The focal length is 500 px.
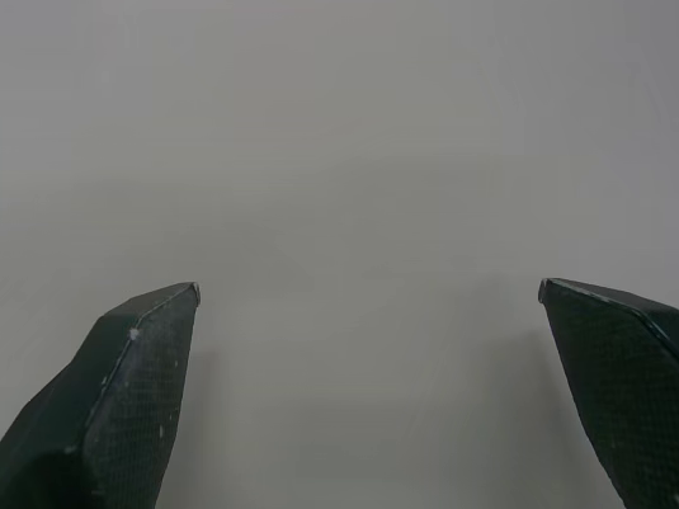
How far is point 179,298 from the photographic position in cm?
9.1

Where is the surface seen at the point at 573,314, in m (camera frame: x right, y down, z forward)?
(0.042, 0.011, 0.092)

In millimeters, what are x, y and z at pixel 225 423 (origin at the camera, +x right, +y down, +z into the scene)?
(-24, 35, 102)

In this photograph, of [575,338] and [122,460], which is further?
[575,338]

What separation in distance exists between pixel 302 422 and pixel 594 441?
0.053 metres

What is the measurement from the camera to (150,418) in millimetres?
71

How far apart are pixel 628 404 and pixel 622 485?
0.012m

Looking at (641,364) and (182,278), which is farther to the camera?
(182,278)

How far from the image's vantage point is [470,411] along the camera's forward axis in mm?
99

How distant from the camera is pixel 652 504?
0.225 feet

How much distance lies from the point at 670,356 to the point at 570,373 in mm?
26

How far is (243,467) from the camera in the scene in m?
0.097

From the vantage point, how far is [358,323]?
11.2 centimetres

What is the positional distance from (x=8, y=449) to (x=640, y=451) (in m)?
0.083

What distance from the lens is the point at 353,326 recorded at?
0.366ft

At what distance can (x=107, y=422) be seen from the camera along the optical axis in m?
0.059

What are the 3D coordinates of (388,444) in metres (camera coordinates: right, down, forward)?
(0.010, 0.038, 0.099)

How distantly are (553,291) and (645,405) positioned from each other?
30 millimetres

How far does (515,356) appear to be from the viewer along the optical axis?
10.3 centimetres
